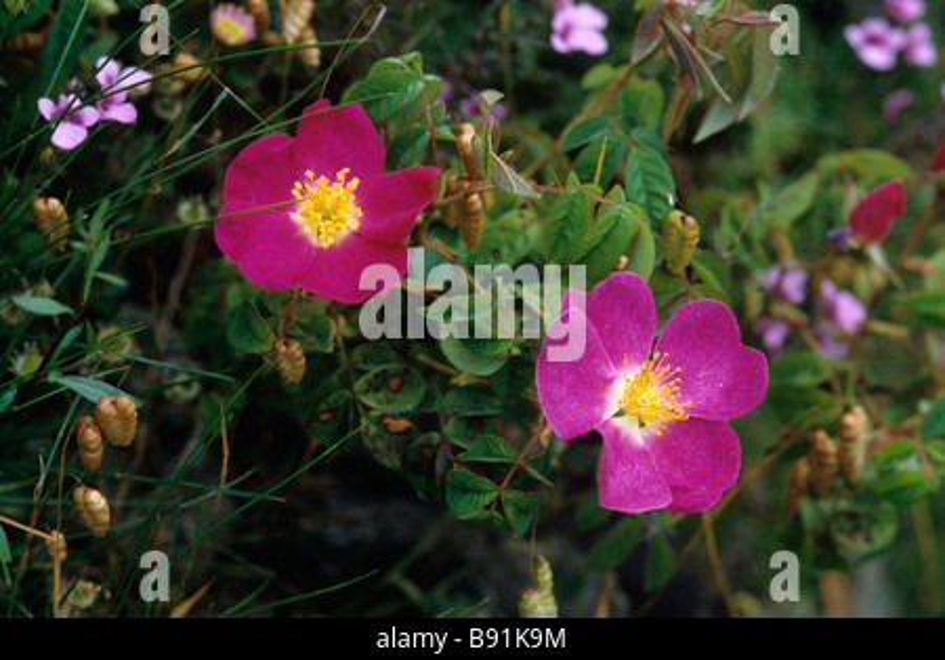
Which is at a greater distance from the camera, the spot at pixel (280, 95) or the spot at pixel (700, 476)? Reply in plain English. Given the spot at pixel (280, 95) and the spot at pixel (700, 476), the farther one from the lens is the spot at pixel (280, 95).
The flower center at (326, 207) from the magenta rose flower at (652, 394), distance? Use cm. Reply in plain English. The distance from the flower center at (326, 207) to the magenta rose flower at (652, 394) is 7.2 cm.
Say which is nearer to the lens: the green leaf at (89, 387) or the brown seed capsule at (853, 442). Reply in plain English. Of the green leaf at (89, 387) and the brown seed capsule at (853, 442), the camera is closer to the green leaf.
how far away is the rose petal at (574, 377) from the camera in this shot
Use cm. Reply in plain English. As far as I can tell, the rose petal at (574, 377) is 24.9 cm from the camera.
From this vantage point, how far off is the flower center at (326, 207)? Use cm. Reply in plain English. The flower center at (326, 207) is at a depth of 26.0 cm.
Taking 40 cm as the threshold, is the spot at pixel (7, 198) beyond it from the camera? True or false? false
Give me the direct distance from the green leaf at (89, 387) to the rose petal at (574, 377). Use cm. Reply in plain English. A straight line from the green leaf at (89, 387) to the rose petal at (574, 377) would be 8.9 cm long.
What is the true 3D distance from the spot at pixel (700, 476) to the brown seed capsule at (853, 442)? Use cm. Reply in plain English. The spot at pixel (700, 476) and the brown seed capsule at (853, 442) are 5.5 cm apart.
